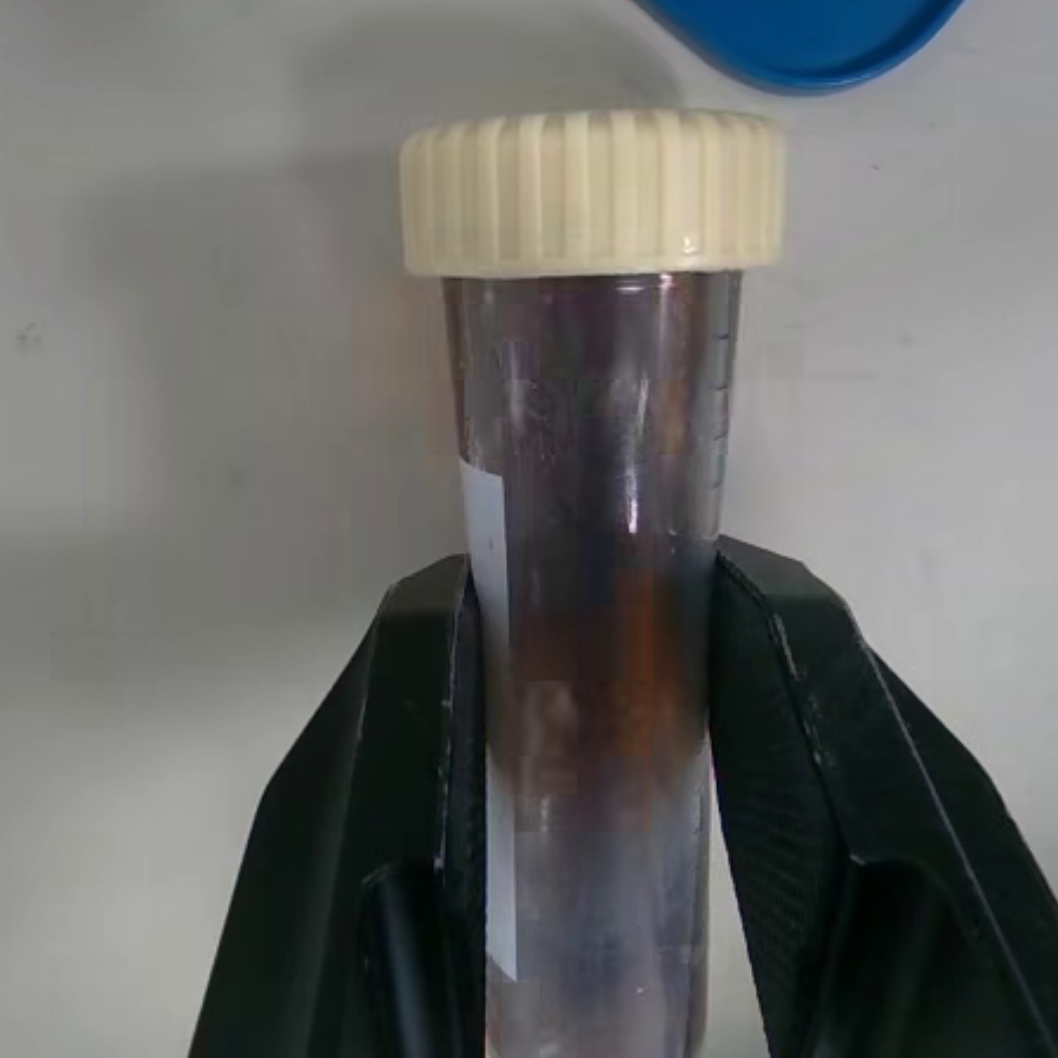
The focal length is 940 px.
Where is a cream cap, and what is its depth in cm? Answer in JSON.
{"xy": [573, 192], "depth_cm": 7.2}
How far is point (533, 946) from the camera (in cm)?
9.4
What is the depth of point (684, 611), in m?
0.084
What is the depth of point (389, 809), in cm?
6.3
